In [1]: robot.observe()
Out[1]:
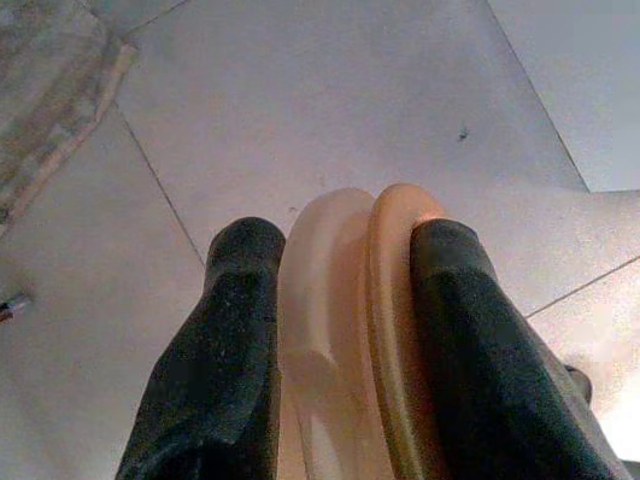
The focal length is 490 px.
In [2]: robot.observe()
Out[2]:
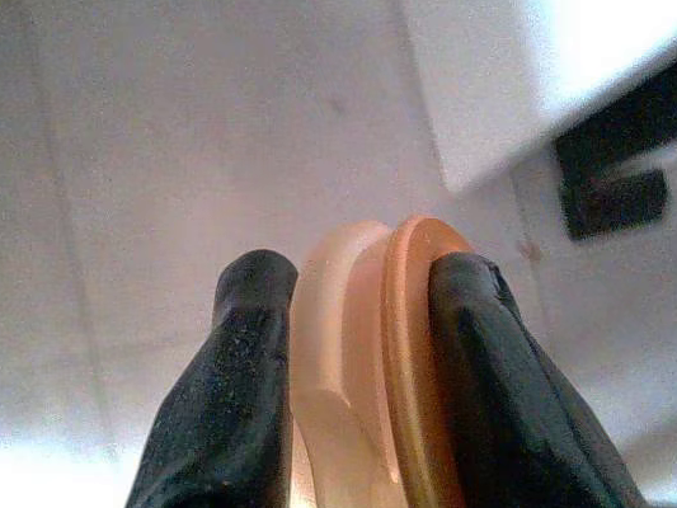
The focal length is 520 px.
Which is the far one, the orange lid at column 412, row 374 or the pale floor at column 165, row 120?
The pale floor is the more distant one.
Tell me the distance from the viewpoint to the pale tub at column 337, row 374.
Approximately 7.8 centimetres.
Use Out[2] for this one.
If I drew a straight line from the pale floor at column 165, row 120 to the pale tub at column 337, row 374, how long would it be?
66.4 centimetres
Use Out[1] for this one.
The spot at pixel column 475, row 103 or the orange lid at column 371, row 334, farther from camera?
Farther: the spot at pixel column 475, row 103
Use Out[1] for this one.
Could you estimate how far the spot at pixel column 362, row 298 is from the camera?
Close to 7.8 centimetres.
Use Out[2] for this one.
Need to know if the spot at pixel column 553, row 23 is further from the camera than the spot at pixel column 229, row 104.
no
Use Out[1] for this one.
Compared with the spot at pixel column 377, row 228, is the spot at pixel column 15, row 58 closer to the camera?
no
